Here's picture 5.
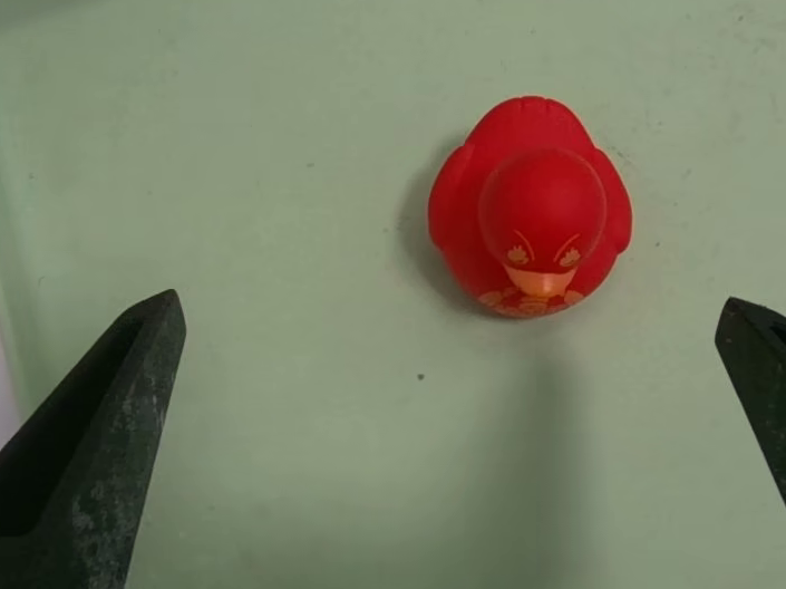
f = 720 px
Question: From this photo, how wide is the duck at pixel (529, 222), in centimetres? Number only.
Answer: 4.5

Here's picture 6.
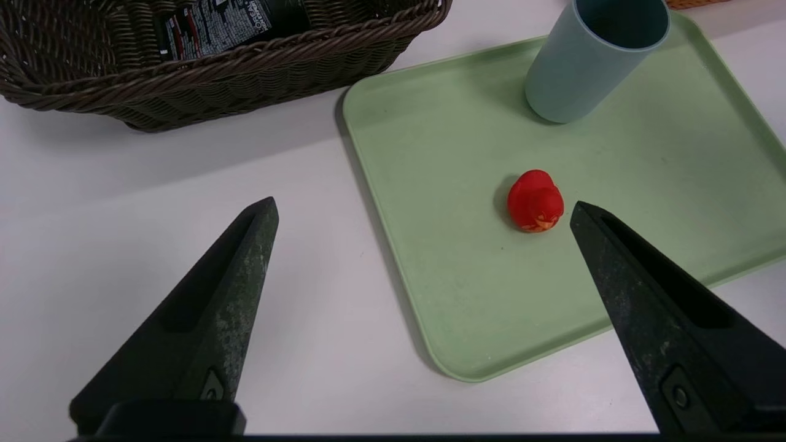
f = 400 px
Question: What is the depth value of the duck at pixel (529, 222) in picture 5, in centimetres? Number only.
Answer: 14.0

